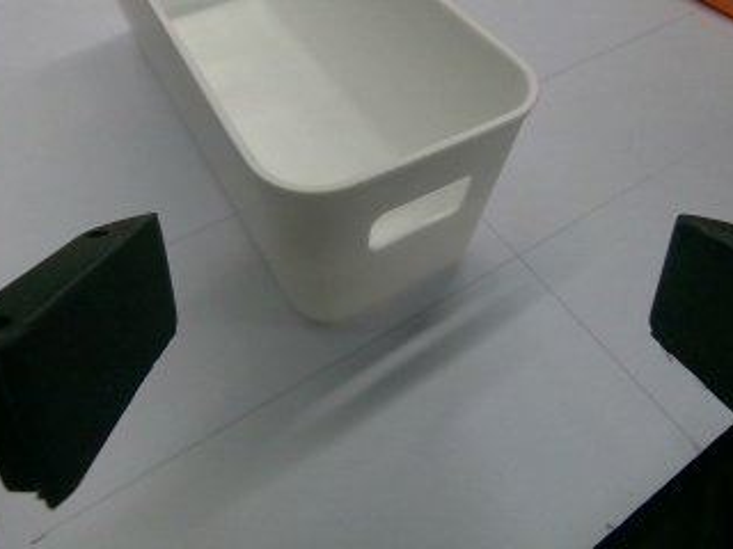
- please estimate depth for the point at column 237, row 399
Give it in mm.
- The camera is 196 millimeters from the point at column 237, row 399.
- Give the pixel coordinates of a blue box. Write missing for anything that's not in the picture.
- missing
- Please tell me the depth of the point at column 294, row 316 as seen from the camera. Give it in mm.
- Depth: 216 millimeters.
- Locate a white bin with one point. Write missing for anything that's not in the picture.
- column 353, row 147
